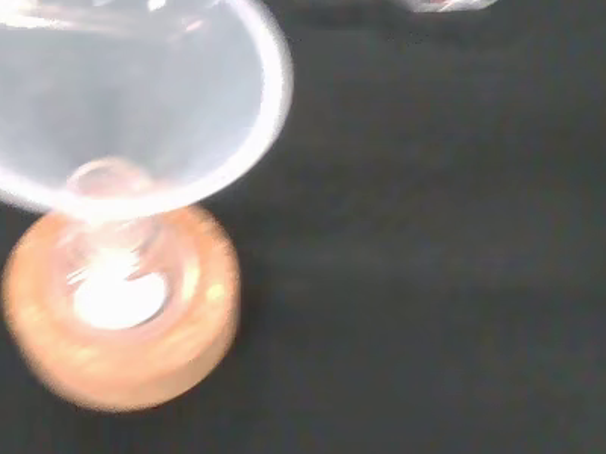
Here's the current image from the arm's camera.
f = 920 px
Distance of the surface at (558, 111) from the lens? Answer in a sentence.
Answer:
Along the camera's viewing axis, the surface at (558, 111) is 42.2 cm out.
How much distance separates the camera from the surface at (405, 323)? Answer in a sentence.
Answer:
From the viewpoint of this photo, the surface at (405, 323) is 36.4 cm away.
Quick sanity check: the surface at (353, 415) more than 40 cm out from the camera? Return a boolean.
Answer:
false
How far is the surface at (294, 283) from where the picture was taken? Answer in a sentence.
Answer:
The estimated depth of the surface at (294, 283) from the camera is 36.8 cm.
